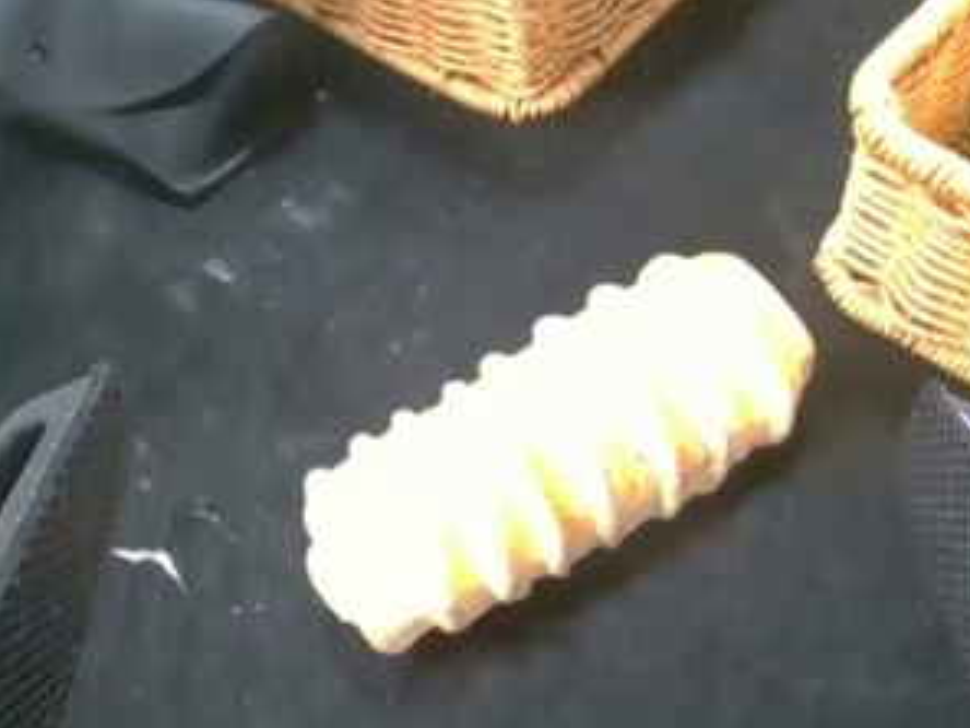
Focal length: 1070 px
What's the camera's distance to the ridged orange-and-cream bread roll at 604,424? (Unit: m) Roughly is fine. The ridged orange-and-cream bread roll at 604,424 sits about 0.27 m away.
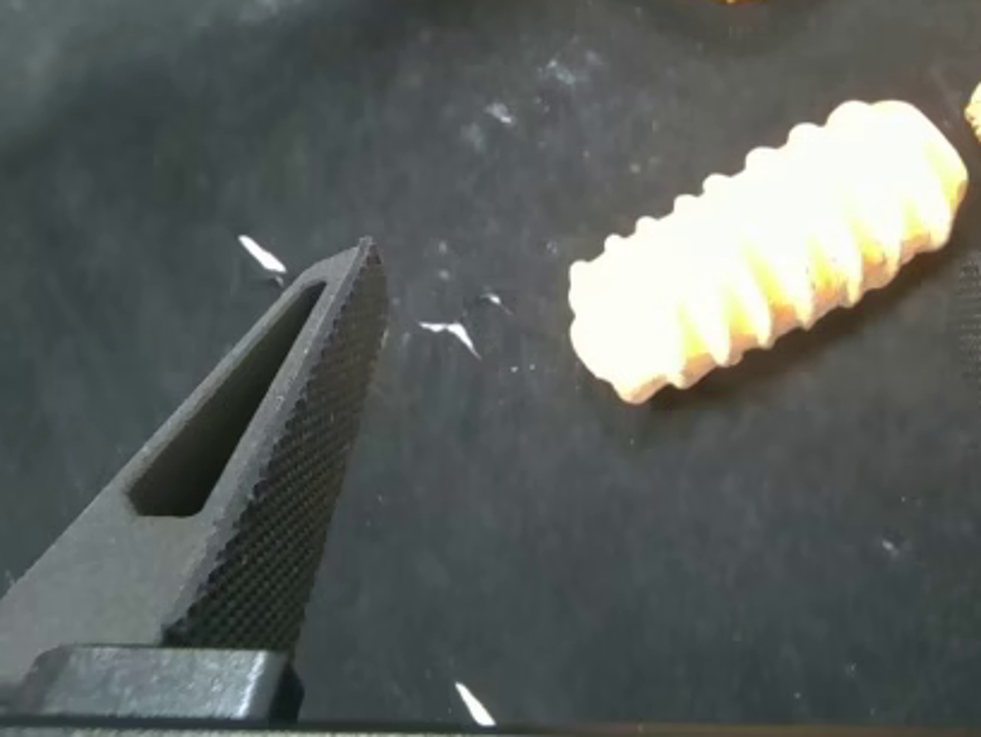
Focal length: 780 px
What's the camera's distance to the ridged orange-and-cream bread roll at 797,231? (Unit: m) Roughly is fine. The ridged orange-and-cream bread roll at 797,231 sits about 0.26 m away.
